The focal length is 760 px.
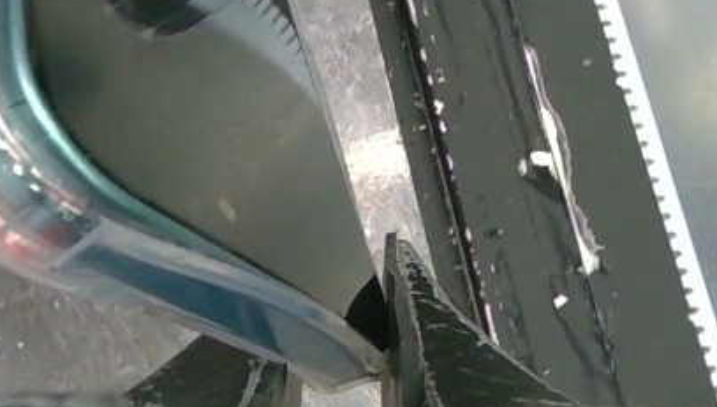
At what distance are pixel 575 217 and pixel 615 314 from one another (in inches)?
2.25

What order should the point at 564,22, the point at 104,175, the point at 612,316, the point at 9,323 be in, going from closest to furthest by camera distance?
the point at 104,175 → the point at 9,323 → the point at 612,316 → the point at 564,22

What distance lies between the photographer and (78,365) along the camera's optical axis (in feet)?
1.28

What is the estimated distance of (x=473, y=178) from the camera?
0.43 metres

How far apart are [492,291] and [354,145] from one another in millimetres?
111

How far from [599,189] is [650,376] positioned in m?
0.11

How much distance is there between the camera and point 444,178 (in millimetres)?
432

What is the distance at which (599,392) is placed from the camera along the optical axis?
1.368 feet

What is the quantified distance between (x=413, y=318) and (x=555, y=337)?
1.108 ft

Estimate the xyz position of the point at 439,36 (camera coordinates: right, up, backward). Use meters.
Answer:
(0.047, 0.098, -0.443)

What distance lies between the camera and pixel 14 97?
8.1 cm

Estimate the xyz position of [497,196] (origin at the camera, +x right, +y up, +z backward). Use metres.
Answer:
(0.078, 0.004, -0.430)

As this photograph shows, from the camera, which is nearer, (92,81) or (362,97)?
(92,81)

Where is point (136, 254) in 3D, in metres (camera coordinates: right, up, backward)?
(-0.026, -0.006, -0.087)

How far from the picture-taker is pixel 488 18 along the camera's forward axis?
1.473 ft

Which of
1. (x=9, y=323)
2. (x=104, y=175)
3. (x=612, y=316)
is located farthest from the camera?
(x=612, y=316)

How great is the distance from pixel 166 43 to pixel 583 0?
390 mm

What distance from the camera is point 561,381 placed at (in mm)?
416

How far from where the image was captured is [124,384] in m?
0.39

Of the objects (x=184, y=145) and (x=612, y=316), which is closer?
(x=184, y=145)

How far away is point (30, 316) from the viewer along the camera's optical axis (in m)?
0.39

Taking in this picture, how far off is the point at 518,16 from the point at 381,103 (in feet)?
0.33

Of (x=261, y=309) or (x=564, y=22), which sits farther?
(x=564, y=22)
